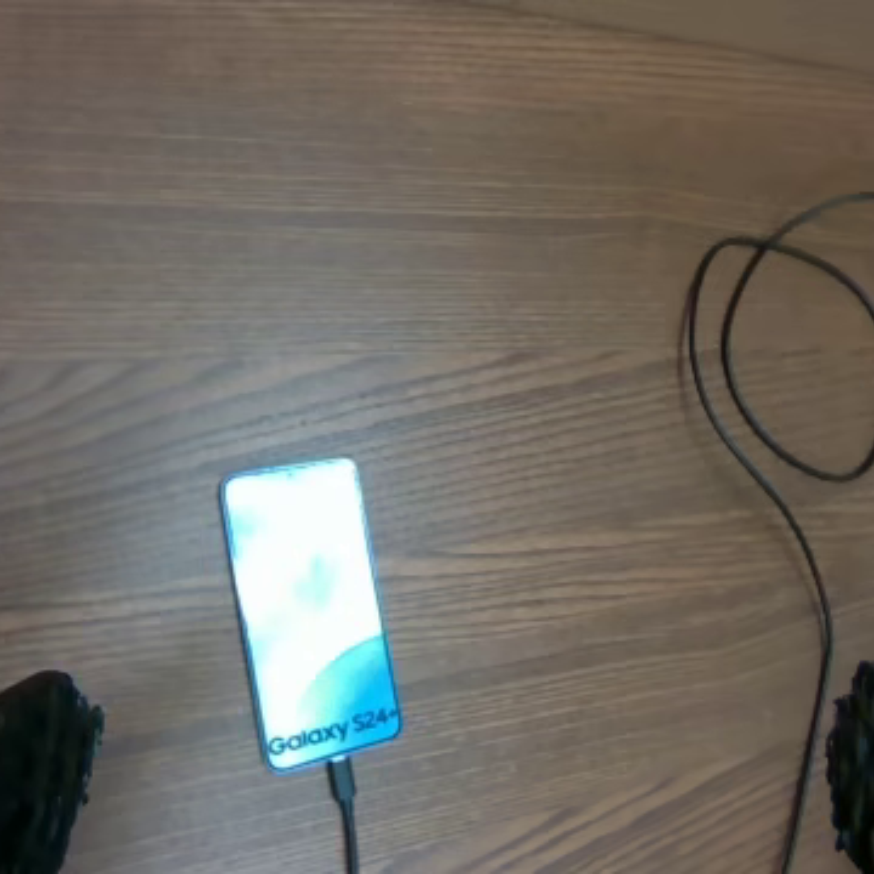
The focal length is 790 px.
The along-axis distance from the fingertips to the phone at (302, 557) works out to 11.3 inches.
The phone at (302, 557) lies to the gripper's left.
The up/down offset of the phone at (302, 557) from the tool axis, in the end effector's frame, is 6.9 inches down.
